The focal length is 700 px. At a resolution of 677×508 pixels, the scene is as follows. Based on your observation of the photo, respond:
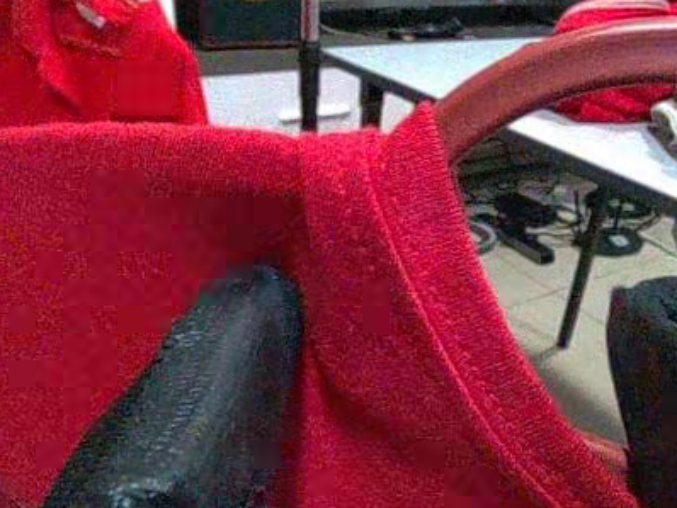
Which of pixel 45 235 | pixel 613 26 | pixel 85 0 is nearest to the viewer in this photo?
pixel 613 26

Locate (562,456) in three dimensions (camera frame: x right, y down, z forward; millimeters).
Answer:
(27, 25, 83)

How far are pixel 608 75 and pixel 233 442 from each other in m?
0.06

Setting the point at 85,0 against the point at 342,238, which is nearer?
the point at 342,238

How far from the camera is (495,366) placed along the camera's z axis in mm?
83

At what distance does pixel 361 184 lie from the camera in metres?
0.09

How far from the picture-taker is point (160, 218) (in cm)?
10.1

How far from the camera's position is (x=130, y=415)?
0.07m

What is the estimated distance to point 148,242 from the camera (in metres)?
0.10

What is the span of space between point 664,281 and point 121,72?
2.459 ft

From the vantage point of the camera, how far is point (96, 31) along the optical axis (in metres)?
0.76

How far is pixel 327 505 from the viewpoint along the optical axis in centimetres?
10.4

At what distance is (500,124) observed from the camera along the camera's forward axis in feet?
0.28

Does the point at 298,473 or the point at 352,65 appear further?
the point at 352,65

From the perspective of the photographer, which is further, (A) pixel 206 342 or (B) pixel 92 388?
(B) pixel 92 388

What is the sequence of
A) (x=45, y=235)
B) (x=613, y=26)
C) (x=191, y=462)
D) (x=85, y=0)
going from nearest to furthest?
(x=191, y=462), (x=613, y=26), (x=45, y=235), (x=85, y=0)

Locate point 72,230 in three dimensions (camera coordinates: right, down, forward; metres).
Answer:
(-0.040, -0.004, 0.106)

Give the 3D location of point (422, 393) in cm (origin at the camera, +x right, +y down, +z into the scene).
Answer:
(1.1, 1.7, 8.6)

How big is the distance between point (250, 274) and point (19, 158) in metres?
0.04

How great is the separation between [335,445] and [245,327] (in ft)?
0.08

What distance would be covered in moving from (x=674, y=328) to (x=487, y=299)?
0.02 meters

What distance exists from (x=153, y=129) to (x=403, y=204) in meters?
0.04

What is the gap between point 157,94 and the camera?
750mm
